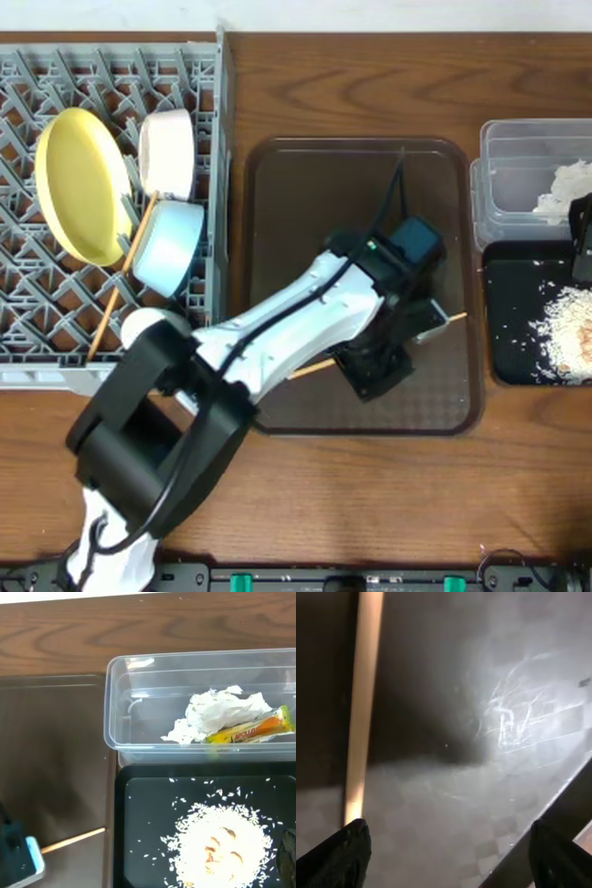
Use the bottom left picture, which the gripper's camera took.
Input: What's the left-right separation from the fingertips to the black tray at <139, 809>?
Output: Right by 16 millimeters.
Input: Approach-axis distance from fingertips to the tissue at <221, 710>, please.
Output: 349 millimeters.
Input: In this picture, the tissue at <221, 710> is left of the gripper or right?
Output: Right.
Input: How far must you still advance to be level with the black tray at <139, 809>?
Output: 277 millimeters.
